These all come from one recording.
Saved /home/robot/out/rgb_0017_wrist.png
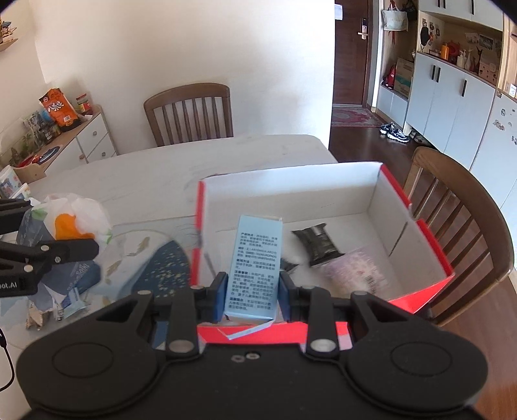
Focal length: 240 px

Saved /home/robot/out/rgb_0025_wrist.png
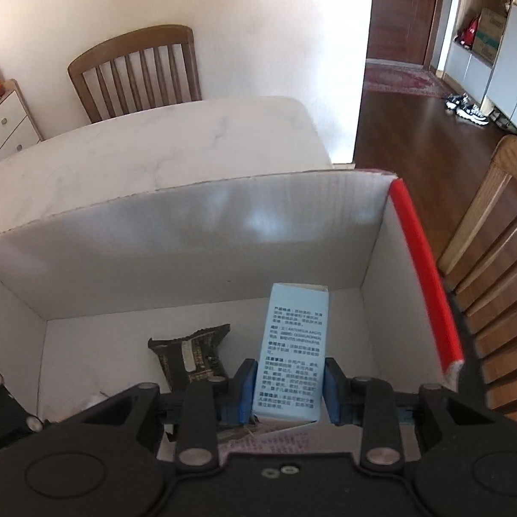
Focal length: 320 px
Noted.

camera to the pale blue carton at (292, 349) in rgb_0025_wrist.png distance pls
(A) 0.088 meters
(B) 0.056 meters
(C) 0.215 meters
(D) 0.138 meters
(D) 0.138 meters
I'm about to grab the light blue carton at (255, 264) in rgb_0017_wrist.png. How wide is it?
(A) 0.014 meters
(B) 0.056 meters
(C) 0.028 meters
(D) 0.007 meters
(C) 0.028 meters
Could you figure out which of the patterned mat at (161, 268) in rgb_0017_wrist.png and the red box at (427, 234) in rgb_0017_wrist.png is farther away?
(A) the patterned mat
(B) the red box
(A) the patterned mat
